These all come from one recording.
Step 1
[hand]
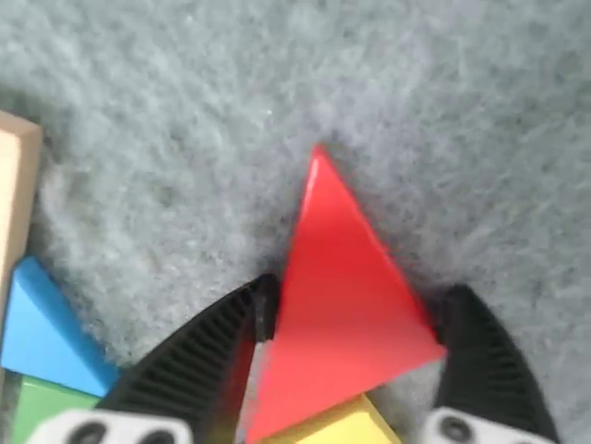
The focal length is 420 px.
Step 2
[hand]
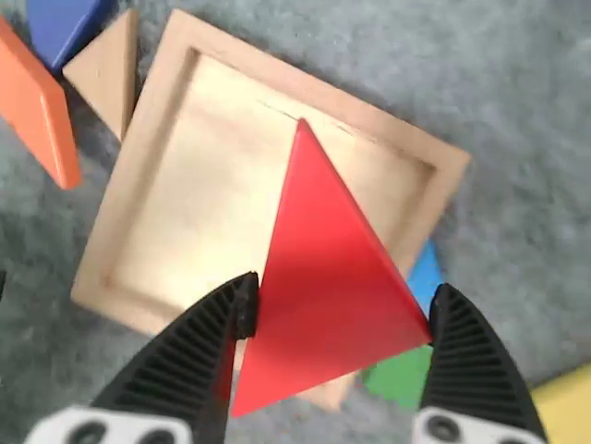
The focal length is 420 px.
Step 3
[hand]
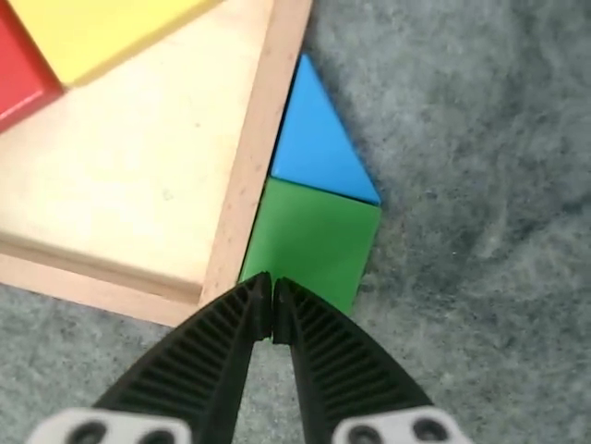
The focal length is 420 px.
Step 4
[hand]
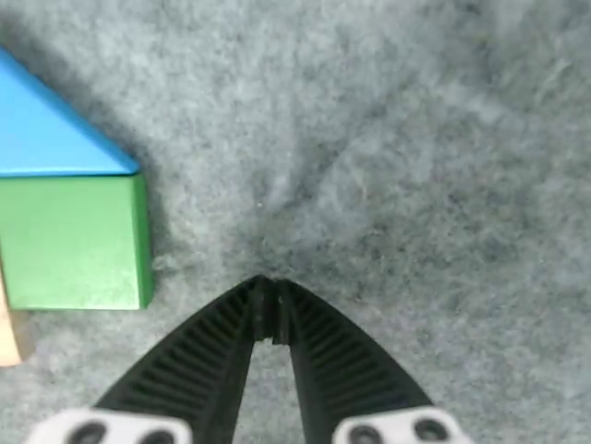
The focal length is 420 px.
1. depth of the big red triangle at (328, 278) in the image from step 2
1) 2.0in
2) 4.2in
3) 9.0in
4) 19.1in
2)
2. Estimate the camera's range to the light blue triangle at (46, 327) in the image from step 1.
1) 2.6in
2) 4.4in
2)
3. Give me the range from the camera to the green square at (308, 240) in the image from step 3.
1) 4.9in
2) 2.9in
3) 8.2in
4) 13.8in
1)
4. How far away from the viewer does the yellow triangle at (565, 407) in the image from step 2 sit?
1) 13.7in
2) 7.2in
2)
